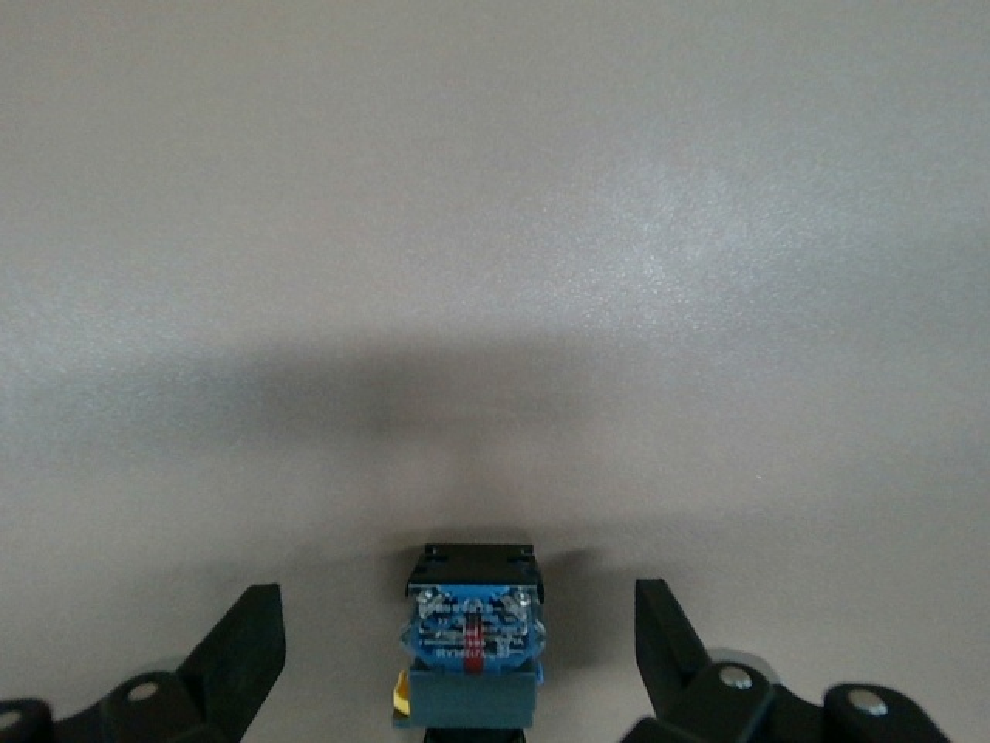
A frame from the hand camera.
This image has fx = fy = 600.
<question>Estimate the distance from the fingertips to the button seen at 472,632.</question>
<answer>I'd put it at 18 millimetres.</answer>
